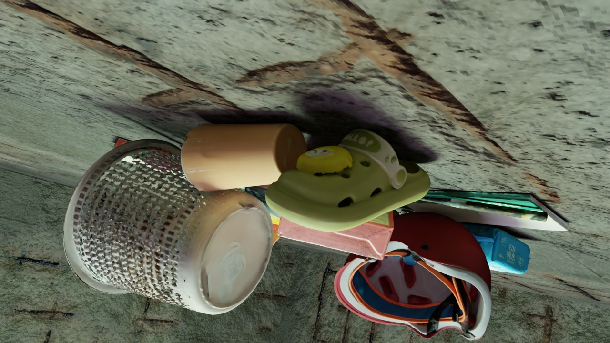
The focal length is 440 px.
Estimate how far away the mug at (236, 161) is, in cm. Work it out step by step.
Opposite edges: (181, 151), (307, 150)
Real size parallel to the image plane ~ 13.5 cm
Apparent size = sqrt((307 - 181)**2 + (151 - 150)**2) = 126 px
Depth = focal length * real size / apparent size = 440 * 13.5 / 126 = 47.1 cm
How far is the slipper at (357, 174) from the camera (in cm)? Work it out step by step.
Opposite edges: (280, 216), (409, 162)
Real size parallel to the image plane ~ 13.4 cm
Apparent size = sqrt((409 - 280)**2 + (216 - 162)**2) = 140 px
Depth = focal length * real size / apparent size = 440 * 13.4 / 140 = 42.1 cm
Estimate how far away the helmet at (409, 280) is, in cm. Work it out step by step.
Opposite edges: (334, 281), (491, 281)
Real size parallel to the image plane ~ 24.7 cm
Apparent size = 491 - 334 = 157 px
Depth = focal length * real size / apparent size = 440 * 24.7 / 157 = 69.2 cm
